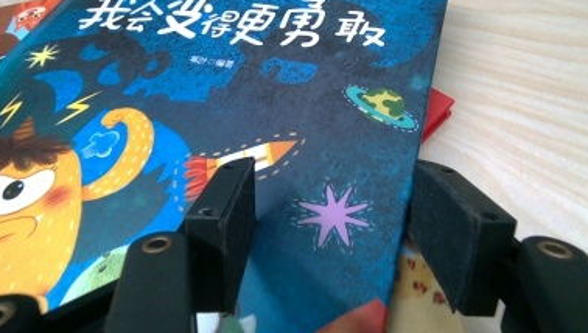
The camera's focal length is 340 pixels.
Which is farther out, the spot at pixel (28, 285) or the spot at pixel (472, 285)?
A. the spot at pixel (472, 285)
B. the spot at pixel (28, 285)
B. the spot at pixel (28, 285)

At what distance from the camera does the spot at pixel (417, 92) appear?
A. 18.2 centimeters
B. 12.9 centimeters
B. 12.9 centimeters

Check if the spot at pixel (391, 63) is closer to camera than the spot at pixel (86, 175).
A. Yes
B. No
B. No

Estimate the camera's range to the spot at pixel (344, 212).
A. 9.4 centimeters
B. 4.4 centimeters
A. 9.4 centimeters

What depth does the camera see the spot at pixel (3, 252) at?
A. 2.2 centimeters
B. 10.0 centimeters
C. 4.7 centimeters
B. 10.0 centimeters

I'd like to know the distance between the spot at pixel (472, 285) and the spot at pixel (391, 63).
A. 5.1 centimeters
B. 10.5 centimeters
B. 10.5 centimeters

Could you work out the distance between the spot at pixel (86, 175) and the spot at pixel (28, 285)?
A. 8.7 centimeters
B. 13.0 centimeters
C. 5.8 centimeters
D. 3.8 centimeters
D. 3.8 centimeters

